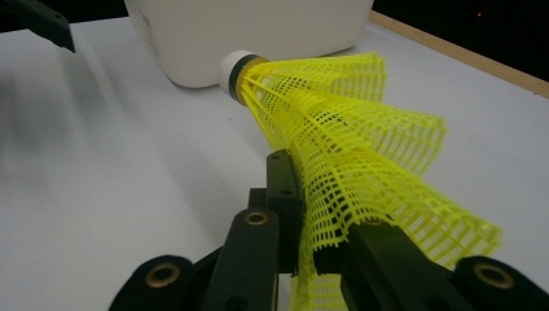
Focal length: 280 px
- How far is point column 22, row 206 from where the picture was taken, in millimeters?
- 170 millimeters
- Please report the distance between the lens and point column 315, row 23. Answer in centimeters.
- 28.5 centimeters
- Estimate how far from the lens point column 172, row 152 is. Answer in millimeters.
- 209 millimeters
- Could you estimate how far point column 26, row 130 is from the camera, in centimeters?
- 21.7 centimeters
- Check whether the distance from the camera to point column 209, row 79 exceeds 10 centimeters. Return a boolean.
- true
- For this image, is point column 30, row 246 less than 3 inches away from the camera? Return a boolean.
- false
